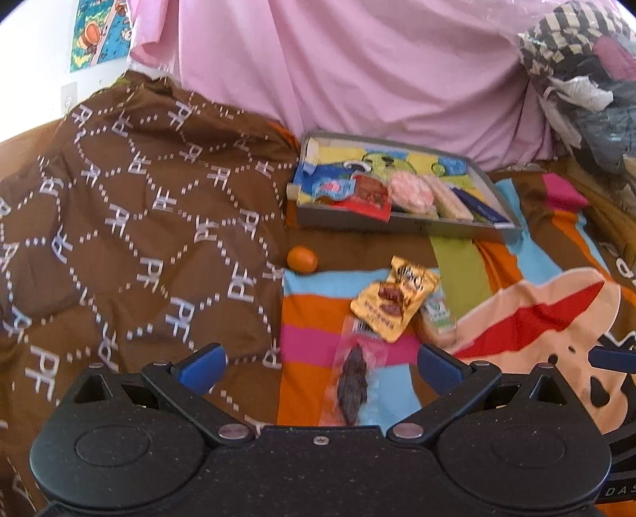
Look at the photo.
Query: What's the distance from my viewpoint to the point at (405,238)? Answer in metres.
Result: That's 0.386 m.
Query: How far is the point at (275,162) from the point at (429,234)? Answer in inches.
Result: It's about 9.5 in.
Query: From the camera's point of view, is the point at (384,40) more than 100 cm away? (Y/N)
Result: N.
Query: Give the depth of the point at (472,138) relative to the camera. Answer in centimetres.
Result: Its depth is about 53.2 cm.
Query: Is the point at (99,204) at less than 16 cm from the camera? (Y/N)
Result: N.
